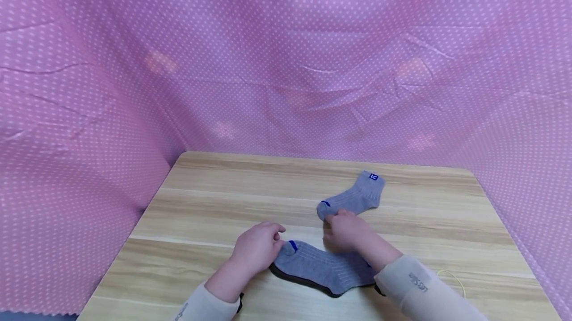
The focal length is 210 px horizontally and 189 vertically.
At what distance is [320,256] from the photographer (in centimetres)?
52.5

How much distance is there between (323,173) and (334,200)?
116mm

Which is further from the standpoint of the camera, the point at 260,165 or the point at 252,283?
the point at 260,165

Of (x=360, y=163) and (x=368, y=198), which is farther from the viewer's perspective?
(x=360, y=163)

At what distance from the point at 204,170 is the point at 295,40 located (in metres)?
0.51

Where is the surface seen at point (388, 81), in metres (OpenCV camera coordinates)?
(0.244, -0.219, 0.534)

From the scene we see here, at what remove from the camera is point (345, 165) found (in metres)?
0.74

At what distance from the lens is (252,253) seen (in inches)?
15.55

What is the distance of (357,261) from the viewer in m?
0.50

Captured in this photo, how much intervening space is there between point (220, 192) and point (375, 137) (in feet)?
1.70

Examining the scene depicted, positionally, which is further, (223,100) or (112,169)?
(223,100)

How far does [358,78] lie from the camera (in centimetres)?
52.8

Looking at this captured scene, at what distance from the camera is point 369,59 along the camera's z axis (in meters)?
0.49

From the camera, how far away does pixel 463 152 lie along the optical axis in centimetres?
66.7

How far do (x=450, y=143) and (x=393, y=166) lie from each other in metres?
0.17

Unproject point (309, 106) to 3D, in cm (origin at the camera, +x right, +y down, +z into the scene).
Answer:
(5.5, -16.9, 59.6)

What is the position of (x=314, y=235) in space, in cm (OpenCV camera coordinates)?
(6.7, 22.4, 58.3)

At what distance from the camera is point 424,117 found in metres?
0.60

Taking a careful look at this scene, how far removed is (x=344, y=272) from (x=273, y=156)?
0.45 meters

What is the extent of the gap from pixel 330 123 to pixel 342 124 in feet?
0.12

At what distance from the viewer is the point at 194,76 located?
0.55 m
